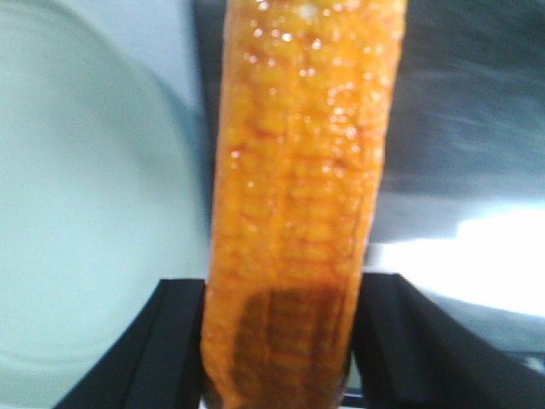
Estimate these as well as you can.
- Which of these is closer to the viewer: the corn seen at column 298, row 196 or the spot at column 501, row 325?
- The corn seen at column 298, row 196 is nearer.
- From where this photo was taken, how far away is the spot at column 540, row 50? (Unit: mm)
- I'd estimate 136mm.
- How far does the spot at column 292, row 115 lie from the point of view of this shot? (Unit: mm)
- Roughly 84mm.
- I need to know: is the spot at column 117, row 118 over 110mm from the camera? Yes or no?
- yes
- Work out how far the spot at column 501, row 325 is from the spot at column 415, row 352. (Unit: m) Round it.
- About 0.11m.
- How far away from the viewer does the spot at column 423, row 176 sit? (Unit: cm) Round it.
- Roughly 17cm.
